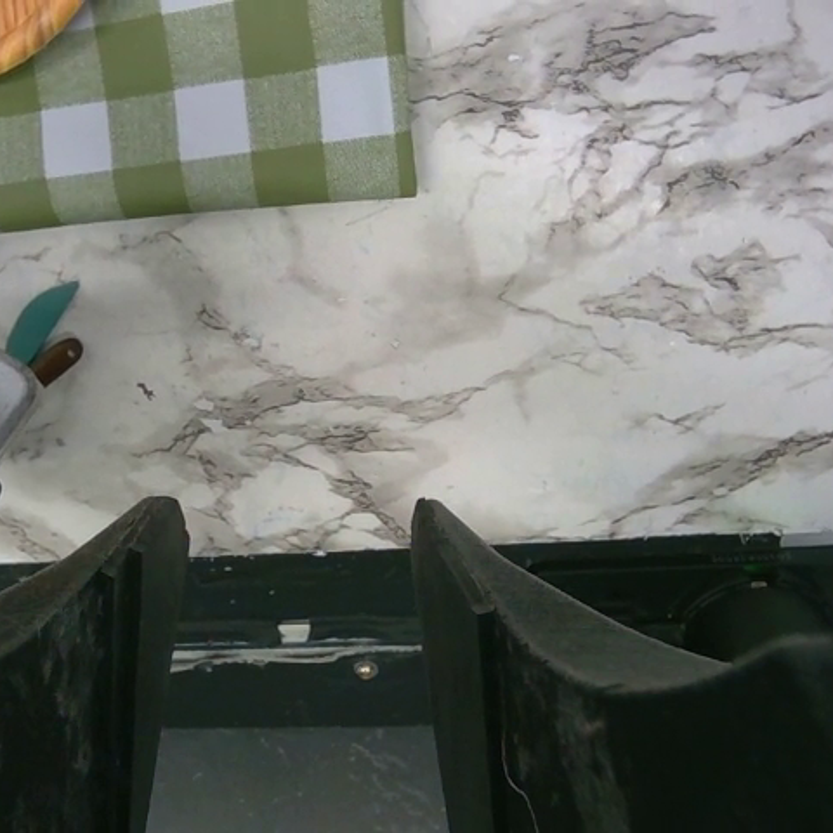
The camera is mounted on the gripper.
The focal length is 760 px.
TCP lateral offset to the cloth near (196, 104) (mm) = 37 to the left
axial distance tip to the cloth near (196, 104) (mm) = 168
